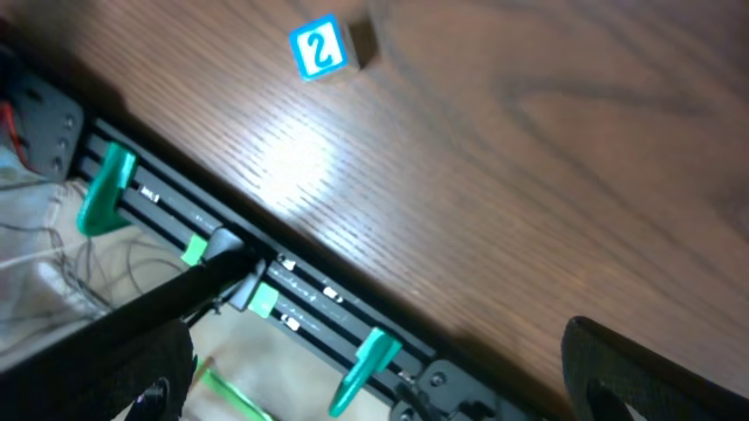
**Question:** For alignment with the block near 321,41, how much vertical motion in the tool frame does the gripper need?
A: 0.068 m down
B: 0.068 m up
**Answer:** B

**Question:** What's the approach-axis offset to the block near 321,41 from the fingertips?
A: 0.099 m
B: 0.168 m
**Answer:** B

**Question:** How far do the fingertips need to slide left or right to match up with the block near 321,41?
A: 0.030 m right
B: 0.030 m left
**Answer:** B

